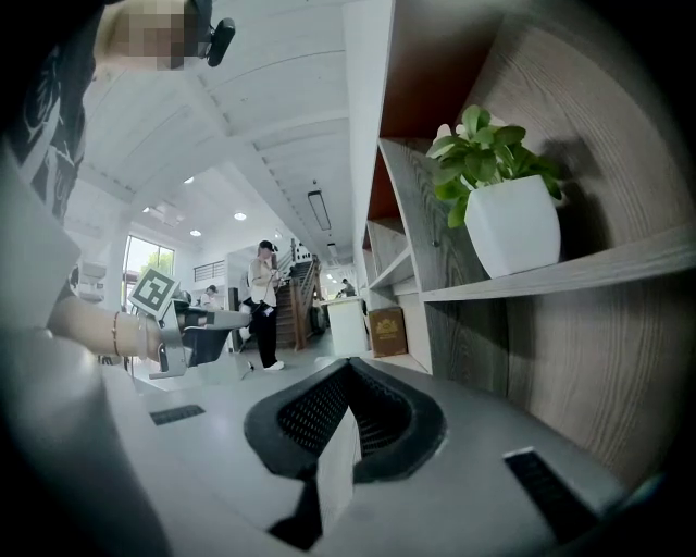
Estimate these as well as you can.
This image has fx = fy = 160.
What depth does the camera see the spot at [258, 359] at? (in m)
Approximately 2.179 metres.
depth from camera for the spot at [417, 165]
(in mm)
Approximately 221 millimetres.
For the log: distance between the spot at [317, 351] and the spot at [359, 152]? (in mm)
Close to 2590 millimetres.
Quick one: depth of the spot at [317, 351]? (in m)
About 2.416 metres.
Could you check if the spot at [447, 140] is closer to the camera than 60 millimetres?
no
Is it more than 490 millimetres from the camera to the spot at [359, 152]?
yes
